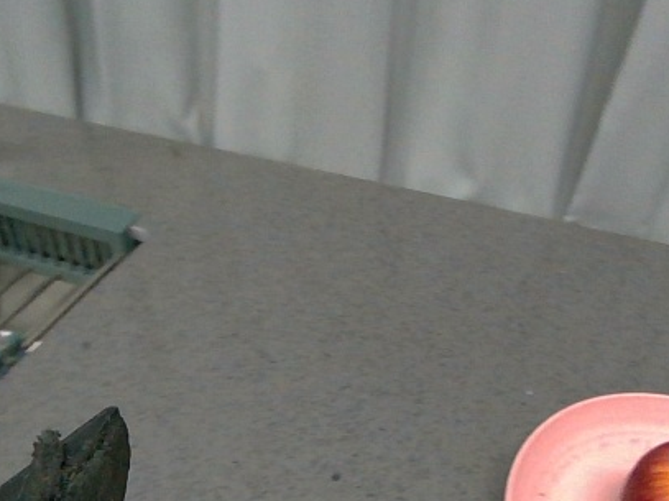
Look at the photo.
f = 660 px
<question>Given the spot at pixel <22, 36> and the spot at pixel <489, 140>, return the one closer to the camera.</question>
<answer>The spot at pixel <489, 140>.</answer>
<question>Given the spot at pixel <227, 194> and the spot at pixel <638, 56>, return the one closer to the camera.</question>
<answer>The spot at pixel <638, 56>.</answer>
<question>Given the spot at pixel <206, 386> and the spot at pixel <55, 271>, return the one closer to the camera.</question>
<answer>The spot at pixel <206, 386>.</answer>
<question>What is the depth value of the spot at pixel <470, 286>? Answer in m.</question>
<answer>0.592 metres.</answer>
